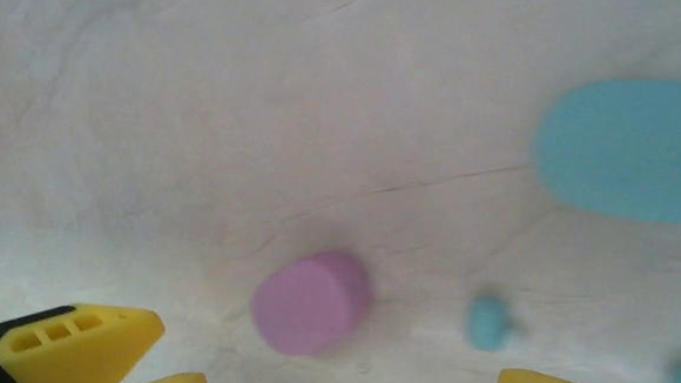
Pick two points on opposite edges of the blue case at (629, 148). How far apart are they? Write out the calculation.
Actual size ≈ 4.0 cm
Edge pixels: (629, 80), (629, 217)
Size in pixels = 217 - 80 = 137 px
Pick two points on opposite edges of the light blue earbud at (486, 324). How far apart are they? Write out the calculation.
Actual size ≈ 2.1 cm
Edge pixels: (474, 345), (502, 300)
Size in pixels = √((502 - 474)² + (345 - 300)²) = 53 px
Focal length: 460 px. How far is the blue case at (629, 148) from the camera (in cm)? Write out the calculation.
Depth = focal length · actual size / size in pixels = 460 · 4.0 / 137 = 13.4 cm
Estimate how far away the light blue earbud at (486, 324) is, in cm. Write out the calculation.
Depth = focal length · actual size / size in pixels = 460 · 2.1 / 53 = 18.2 cm
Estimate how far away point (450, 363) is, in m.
0.205
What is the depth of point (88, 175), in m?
0.311
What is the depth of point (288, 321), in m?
0.226
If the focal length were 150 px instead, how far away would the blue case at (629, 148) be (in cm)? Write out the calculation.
Depth = focal length · actual size / size in pixels = 150 · 4.0 / 137 = 4.4 cm
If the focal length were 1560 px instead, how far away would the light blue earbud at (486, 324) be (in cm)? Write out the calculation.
Depth = focal length · actual size / size in pixels = 1560 · 2.1 / 53 = 61.8 cm
